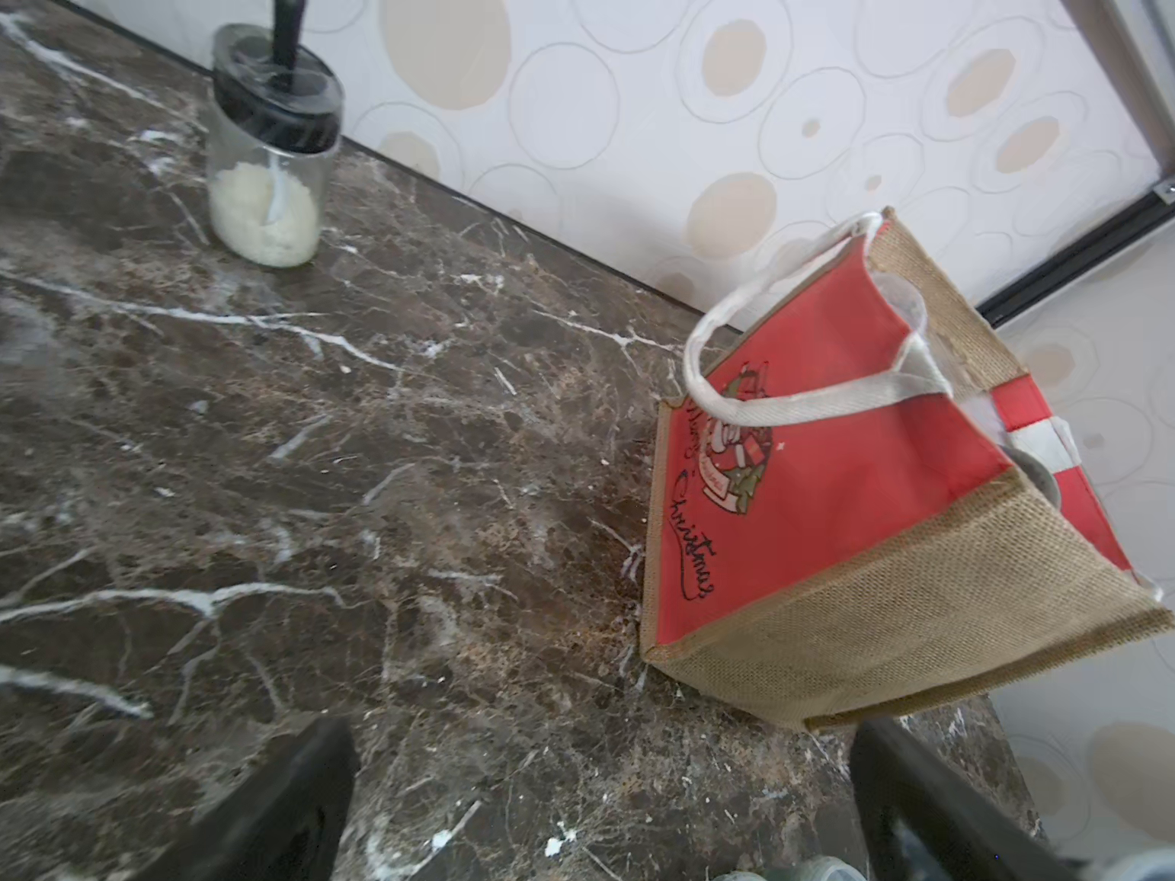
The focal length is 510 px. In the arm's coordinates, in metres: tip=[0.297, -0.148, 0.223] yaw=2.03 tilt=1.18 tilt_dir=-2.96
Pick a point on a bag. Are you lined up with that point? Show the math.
Bag: at (873, 576)
Going straight down, the gripper lands at: (351, 811)
Error right in the image ~ 0.194 m
Error up in the image ~ 0.093 m
Image right, in the arm's axes = (cos(yaw), sin(yaw)) = (cos(2.03), sin(2.03)) = (-0.443, 0.896)
Image up, in the arm's axes = (-sin(yaw), cos(yaw)) = (-0.896, -0.443)
Move = error right * image right + error up * image up = 0.194 * (-0.443, 0.896) + 0.093 * (-0.896, -0.443) = (-0.169, 0.133) m
Target = tip + move = (0.297, -0.148) + (-0.169, 0.133) = (0.128, -0.015) m
Distance to move = sqrt((-0.169)**2 + 0.133**2) = 0.215 m
Lined up (within 0.02 m)? 0.215 >= 0.02, so no
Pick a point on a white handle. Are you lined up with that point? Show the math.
White handle: at (914, 376)
Going straight down, the gripper lands at: (351, 811)
Error right in the image ~ 0.165 m
Error up in the image ~ 0.157 m
Image right, in the arm's axes = (cos(yaw), sin(yaw)) = (cos(2.03), sin(2.03)) = (-0.443, 0.896)
Image up, in the arm's axes = (-sin(yaw), cos(yaw)) = (-0.896, -0.443)
Move = error right * image right + error up * image up = 0.165 * (-0.443, 0.896) + 0.157 * (-0.896, -0.443) = (-0.214, 0.078) m
Target = tip + move = (0.297, -0.148) + (-0.214, 0.078) = (0.083, -0.070) m
Distance to move = sqrt((-0.214)**2 + 0.078**2) = 0.228 m
Lined up (within 0.02 m)? 0.228 >= 0.02, so no
